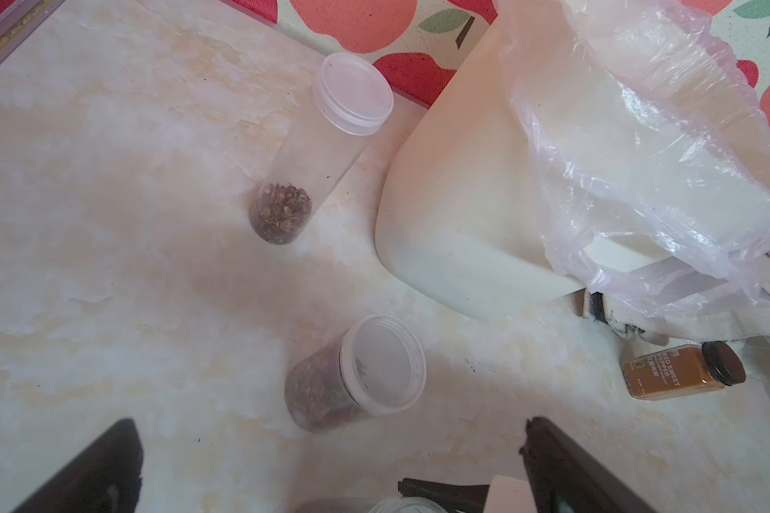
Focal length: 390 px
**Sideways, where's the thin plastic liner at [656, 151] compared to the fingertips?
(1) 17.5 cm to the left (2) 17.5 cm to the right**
2

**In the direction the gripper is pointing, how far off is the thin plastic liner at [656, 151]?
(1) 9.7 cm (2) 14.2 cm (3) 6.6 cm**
2

